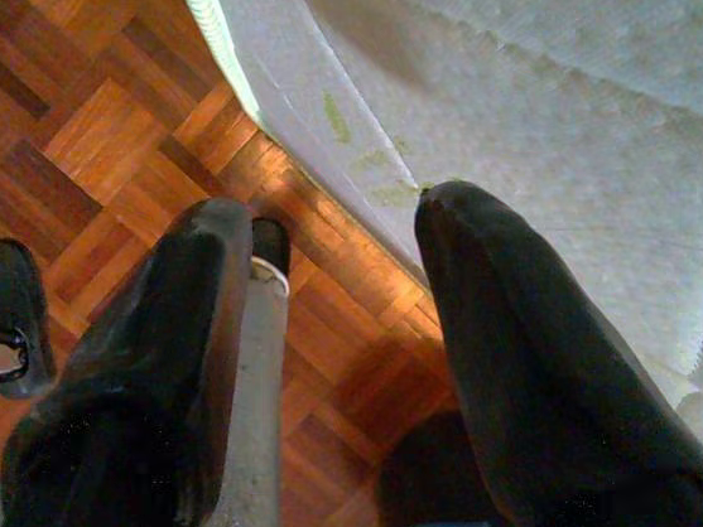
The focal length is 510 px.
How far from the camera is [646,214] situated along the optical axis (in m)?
0.116

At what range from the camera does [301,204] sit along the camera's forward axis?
2.210ft

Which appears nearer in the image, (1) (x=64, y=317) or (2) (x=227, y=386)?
(2) (x=227, y=386)

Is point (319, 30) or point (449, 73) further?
point (319, 30)

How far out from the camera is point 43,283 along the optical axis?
67.1 centimetres

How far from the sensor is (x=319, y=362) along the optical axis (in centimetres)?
71.3

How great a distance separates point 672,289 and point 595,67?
71 millimetres

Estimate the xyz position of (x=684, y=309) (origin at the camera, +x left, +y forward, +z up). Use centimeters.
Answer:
(-8.7, 13.7, -1.2)

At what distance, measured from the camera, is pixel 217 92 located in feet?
2.093

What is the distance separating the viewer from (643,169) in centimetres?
10.4

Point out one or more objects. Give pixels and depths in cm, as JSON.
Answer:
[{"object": "green quilted mattress", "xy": [535, 101], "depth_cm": 11.1}]

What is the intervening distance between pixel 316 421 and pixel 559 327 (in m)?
0.704

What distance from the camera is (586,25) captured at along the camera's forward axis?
86mm

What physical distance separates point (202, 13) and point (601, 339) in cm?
29.4

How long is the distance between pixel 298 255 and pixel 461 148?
0.539 meters

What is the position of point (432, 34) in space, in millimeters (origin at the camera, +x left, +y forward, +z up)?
(-19, 120, 54)

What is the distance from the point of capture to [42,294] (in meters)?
0.617

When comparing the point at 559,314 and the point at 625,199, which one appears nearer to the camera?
the point at 559,314
